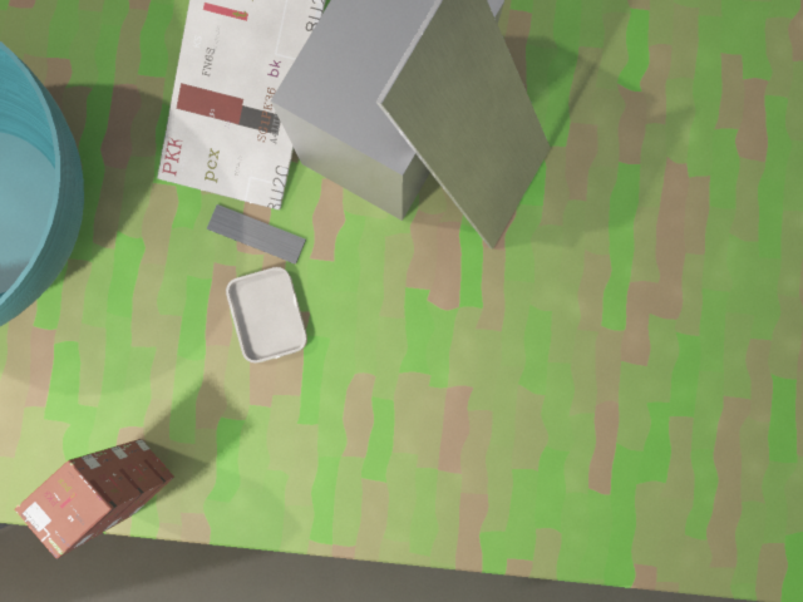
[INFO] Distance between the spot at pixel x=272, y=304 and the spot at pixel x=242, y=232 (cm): 6.7
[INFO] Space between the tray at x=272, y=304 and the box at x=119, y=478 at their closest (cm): 11.2
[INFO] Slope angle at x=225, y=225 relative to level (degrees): 0
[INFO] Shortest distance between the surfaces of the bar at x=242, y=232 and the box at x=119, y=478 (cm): 18.6
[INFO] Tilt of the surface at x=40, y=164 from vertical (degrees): 89
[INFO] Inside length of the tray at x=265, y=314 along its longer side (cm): 7.0
